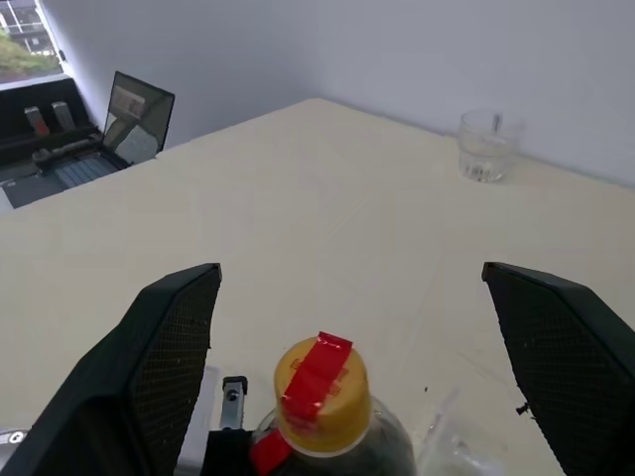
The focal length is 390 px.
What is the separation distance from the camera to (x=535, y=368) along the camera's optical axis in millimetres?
81

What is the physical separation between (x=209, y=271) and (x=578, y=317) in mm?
78

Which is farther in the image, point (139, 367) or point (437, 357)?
point (437, 357)

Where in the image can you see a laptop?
(137, 119)

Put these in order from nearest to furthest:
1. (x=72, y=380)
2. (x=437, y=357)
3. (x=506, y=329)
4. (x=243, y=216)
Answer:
(x=72, y=380) < (x=506, y=329) < (x=437, y=357) < (x=243, y=216)

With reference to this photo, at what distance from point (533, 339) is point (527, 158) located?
581 mm

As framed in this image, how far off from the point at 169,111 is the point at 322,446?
2.619ft

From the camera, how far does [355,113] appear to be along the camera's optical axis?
0.740m

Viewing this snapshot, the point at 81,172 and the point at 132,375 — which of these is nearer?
the point at 132,375

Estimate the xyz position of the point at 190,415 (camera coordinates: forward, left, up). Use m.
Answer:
(0.080, 0.024, -0.036)

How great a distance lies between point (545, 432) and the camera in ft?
0.256

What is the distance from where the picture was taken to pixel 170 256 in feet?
1.450

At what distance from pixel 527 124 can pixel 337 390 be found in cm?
58.3

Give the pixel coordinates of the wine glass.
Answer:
(445, 438)

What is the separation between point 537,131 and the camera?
0.557 meters

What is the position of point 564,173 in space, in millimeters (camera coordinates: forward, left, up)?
(543, -354, 89)

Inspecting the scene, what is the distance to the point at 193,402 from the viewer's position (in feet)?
0.269

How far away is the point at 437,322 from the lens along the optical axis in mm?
356

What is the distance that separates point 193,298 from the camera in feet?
0.275
